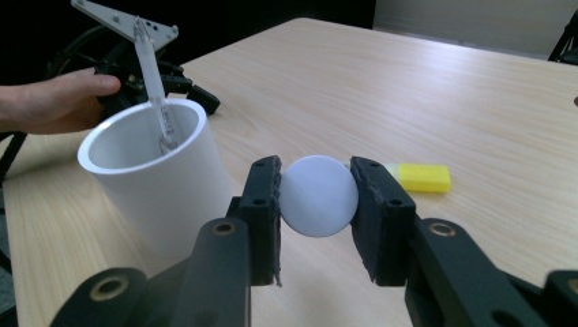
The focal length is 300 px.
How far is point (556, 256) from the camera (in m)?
0.20
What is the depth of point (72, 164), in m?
0.35
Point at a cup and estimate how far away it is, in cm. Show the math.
Position in the image: (166, 190)
Opposite edges: (119, 210), (211, 135)
Apparent size = √((211 - 119)² + (210 - 135)²) = 119 px
Physical size ≈ 7.9 cm
Distance from the camera = focal length × physical size / apparent size = 300 × 7.9 / 119 = 19.9 cm
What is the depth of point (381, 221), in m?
0.07
